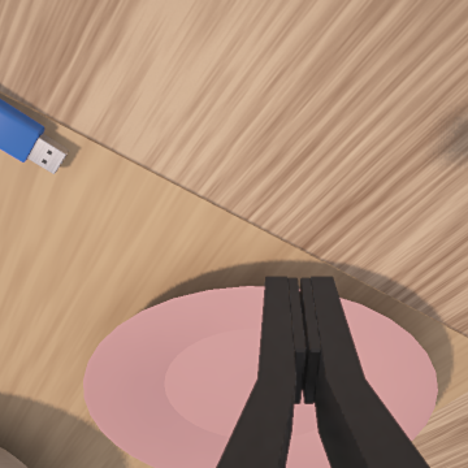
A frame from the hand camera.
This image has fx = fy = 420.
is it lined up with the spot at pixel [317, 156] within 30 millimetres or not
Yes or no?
Yes.
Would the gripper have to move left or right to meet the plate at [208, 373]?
left
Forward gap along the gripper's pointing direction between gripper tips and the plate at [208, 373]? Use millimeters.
82
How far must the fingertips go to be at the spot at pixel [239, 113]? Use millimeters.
90
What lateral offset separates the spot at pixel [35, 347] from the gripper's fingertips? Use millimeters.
left by 144
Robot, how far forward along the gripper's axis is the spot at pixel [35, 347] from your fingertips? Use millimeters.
86
